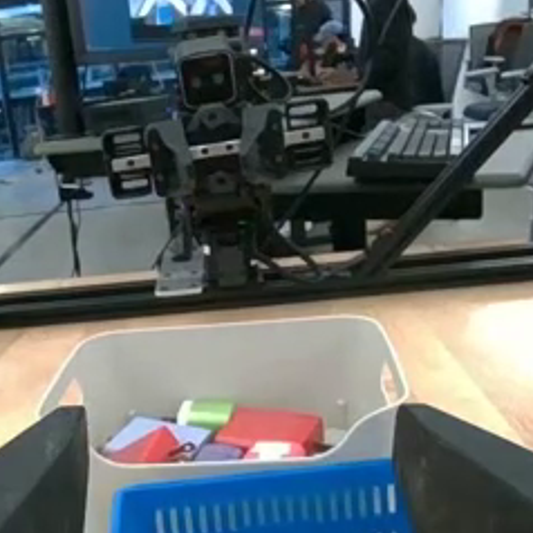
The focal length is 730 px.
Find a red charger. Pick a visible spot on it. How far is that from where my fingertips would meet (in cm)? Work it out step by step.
Where the fingertips would meet: at (239, 430), depth ≈ 11.0 cm
Red charger: at (258, 426), depth ≈ 44.6 cm
Ahead = object depth − fingertip depth = 44.6 − 11.0 = 33.6 cm
Right of the fingertips ≈ 4.3 cm
Down from the fingertips ≈ 5.6 cm
Straight-line distance = √(ahead² + right² + down²) = √(33.6² + 4.3² + 5.6²) = 34.3 cm
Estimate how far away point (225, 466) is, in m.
0.359
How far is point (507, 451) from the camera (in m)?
0.086
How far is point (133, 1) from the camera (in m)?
1.199
